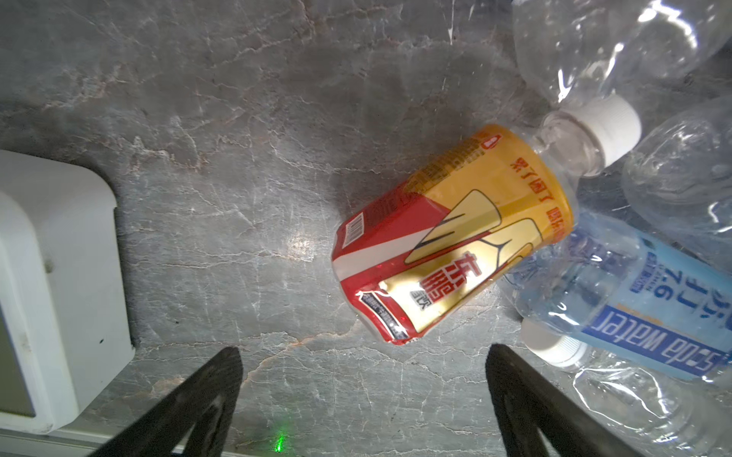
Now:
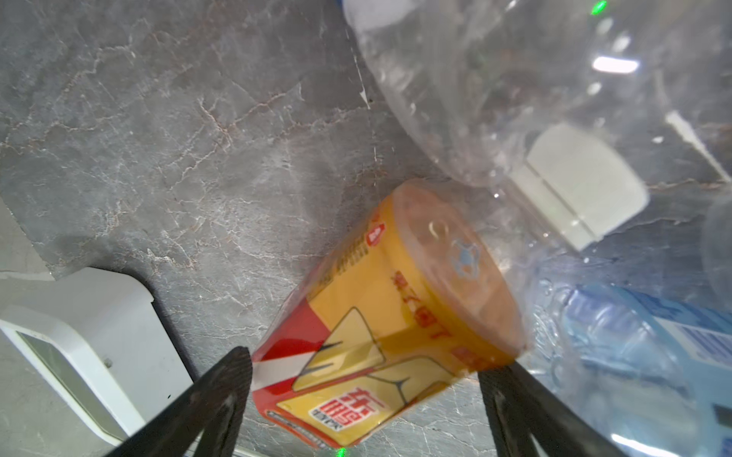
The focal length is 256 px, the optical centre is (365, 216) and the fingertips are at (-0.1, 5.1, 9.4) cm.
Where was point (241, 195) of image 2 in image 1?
[301, 93]
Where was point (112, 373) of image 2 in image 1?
[50, 282]
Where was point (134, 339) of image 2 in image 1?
[85, 247]
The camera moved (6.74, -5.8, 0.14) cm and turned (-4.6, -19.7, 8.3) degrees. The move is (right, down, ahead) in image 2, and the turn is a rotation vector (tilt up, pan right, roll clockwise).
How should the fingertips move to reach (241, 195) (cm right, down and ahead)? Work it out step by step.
In image 1: (301, 93)
Lens distortion: small
Corrected for the turn = (301, 93) rotated by (4.6, 19.7, -8.3) degrees = (371, 76)
Parallax in x = 371 − 241 = 130 px
Pixels from centre = 371 − 365 = 6 px
Depth = (focal length × move right − pixels from centre × move ahead) / parallax = (256 × 6.74 − 6 × 0.14) / 130 = (1725.44 − 0.84) / 130 = 1724.6 / 130 = 13.3 cm
Right of the camera = (x − centre x) × depth / focal length = (241 − 365) × 13.3 / 256 = -6.4 cm
Down from the camera = (y − centre y) × depth / focal length = (195 − 216) × 13.3 / 256 = -1.1 cm
Offset = (right, down, depth) − fingertips = (-6.4, -1.1, 13.3) − (-0.1, 5.1, 9.4) = (-6.3, -6.2, 3.9) cm
Between the fingers? no
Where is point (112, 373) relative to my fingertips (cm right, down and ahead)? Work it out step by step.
In image 1: (50, 282)
Lens distortion: small
Corrected for the turn = (50, 282) rotated by (4.6, 19.7, -8.3) degrees = (220, 274)
Parallax in x = 220 − 112 = 108 px
Pixels from centre = 220 − 365 = -145 px
Depth = (focal length × move right − pixels from centre × move ahead) / parallax = (256 × 6.74 − (-145) × 0.14) / 108 = (1725.44 − (-20.3)) / 108 = 1745.74 / 108 = 16.2 cm
Right of the camera ≈ -16.0 cm
Down from the camera ≈ 9.3 cm
Offset = (right, down, depth) − fingertips = (-16.0, 9.3, 16.2) − (-0.1, 5.1, 9.4) = (-15.9, 4.2, 6.8) cm
Between the fingers? no
